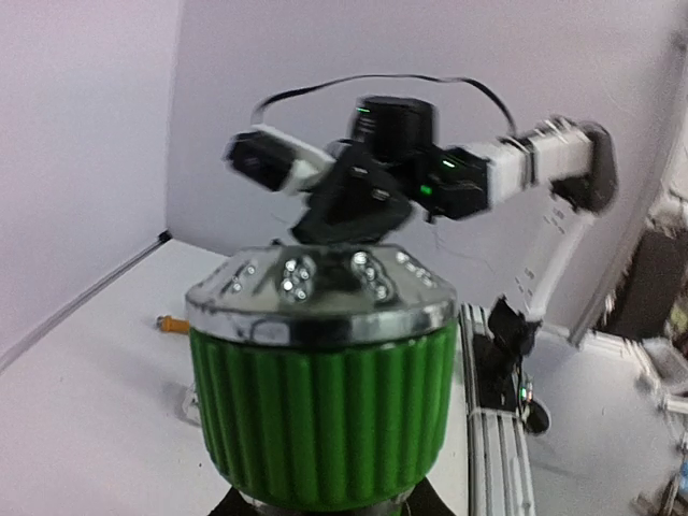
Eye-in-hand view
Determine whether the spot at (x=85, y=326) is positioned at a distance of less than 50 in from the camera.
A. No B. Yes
B
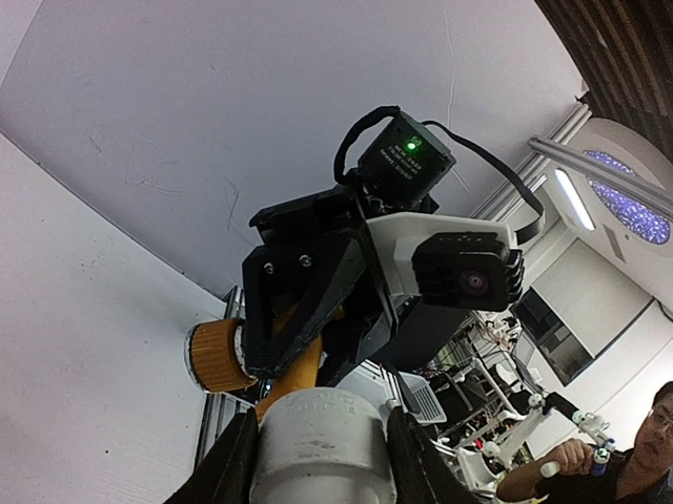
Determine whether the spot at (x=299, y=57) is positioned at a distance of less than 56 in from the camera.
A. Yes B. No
A
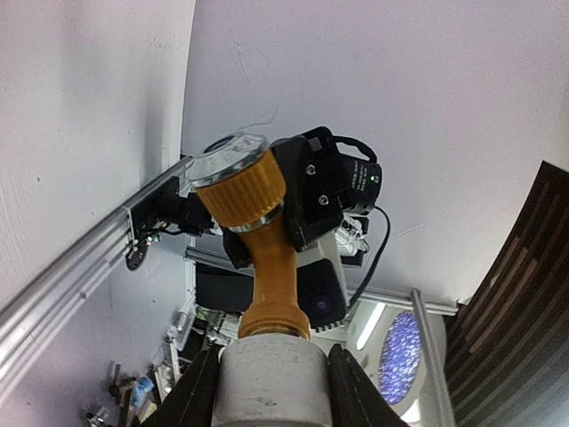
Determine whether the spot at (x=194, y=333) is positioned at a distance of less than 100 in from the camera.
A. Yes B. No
A
